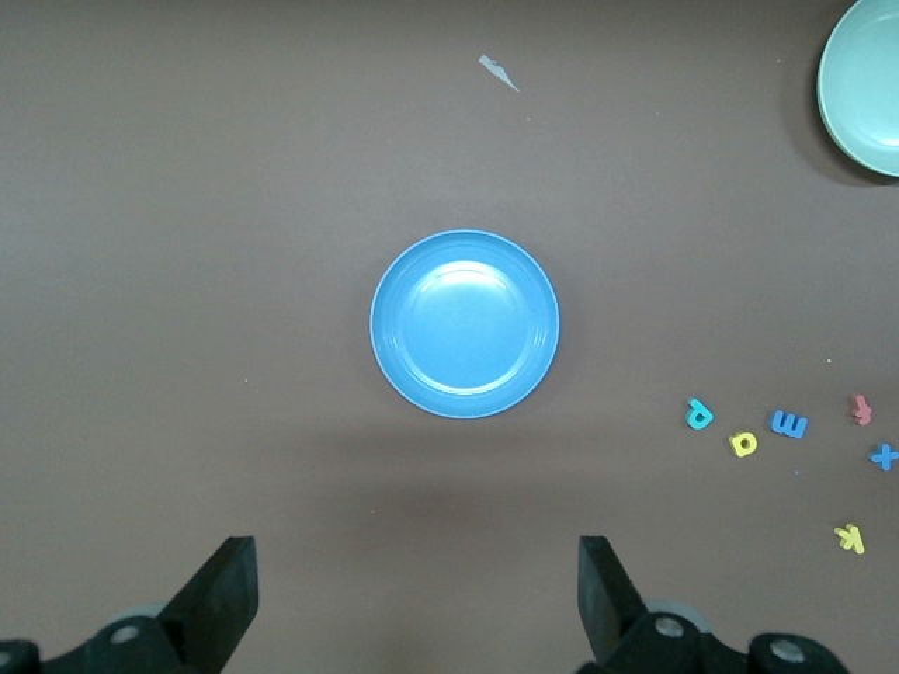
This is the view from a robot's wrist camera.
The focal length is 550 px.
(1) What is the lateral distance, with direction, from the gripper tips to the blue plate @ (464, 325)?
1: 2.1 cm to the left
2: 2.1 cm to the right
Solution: 2
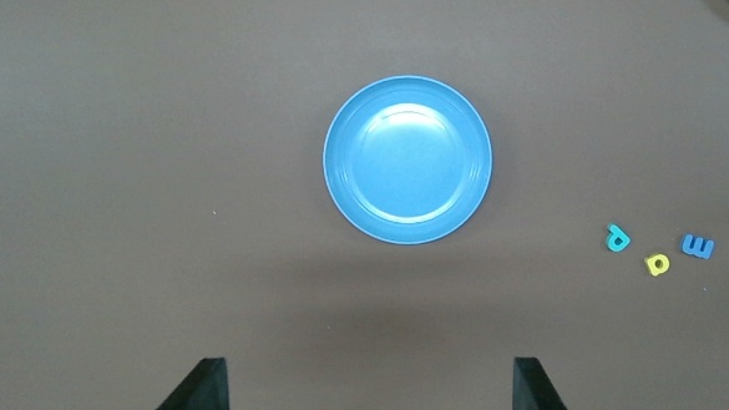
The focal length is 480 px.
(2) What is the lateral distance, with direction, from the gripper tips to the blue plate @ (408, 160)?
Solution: 1.6 cm to the right
